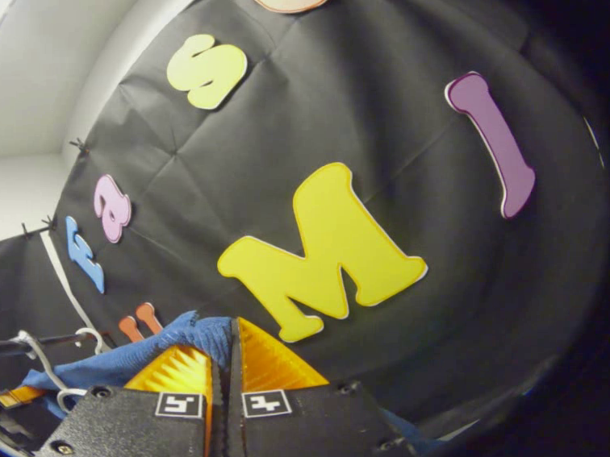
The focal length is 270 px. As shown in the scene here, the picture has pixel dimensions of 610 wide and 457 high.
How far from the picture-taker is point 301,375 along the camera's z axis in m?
0.085

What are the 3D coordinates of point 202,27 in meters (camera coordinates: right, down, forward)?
(-0.217, -0.631, 0.465)

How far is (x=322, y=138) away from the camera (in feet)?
1.459

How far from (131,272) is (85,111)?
1589 mm

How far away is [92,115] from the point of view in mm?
1129

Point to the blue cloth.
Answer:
(156,344)

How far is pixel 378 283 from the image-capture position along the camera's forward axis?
447 millimetres

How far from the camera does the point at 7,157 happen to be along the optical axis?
968 mm

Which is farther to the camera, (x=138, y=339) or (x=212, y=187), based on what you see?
(x=138, y=339)

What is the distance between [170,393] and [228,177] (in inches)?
20.03

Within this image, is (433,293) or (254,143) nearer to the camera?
(433,293)

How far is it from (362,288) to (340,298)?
4.9 cm

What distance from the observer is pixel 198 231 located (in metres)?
0.548

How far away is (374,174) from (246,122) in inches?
11.25

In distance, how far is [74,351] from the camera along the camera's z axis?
0.587 metres

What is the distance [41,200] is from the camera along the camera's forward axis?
1.173 metres

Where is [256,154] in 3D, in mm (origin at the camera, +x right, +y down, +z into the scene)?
(-90, -168, 490)

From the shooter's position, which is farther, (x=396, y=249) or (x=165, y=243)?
(x=165, y=243)
